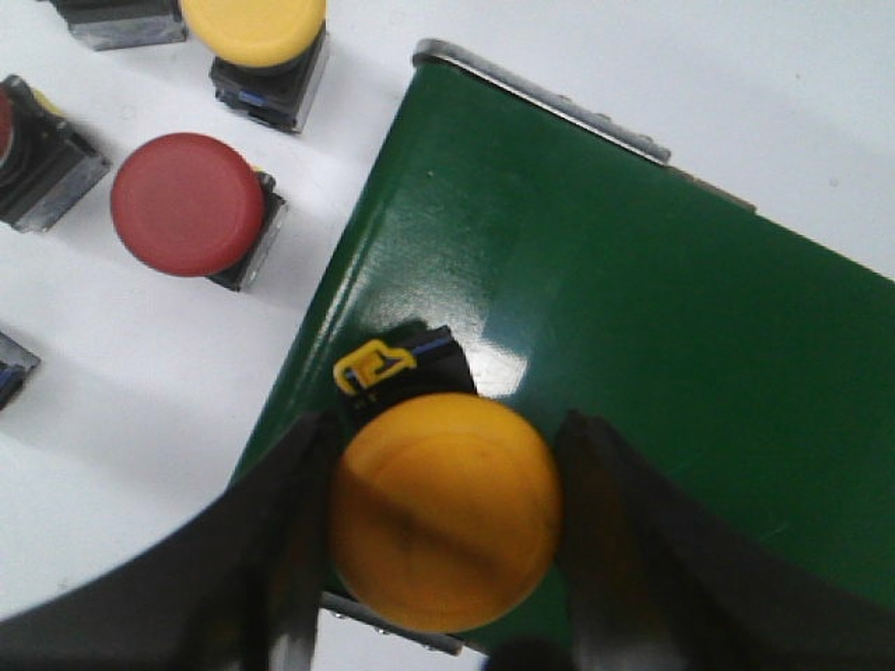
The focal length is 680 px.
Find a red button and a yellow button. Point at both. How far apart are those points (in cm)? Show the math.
Red button: at (188, 199), depth ≈ 18.2 cm
Yellow button: at (253, 34), depth ≈ 18.4 cm
Difference in the image plane ≈ 4.7 cm
Depth difference = 18.4 − 18.2 = 0.2 cm
Total distance = √(difference in the image plane² + depth difference²) = √(4.7² + 0.2²) = 4.7 cm
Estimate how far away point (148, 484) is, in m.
0.252
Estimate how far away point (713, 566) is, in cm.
7.4
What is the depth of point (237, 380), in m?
0.256
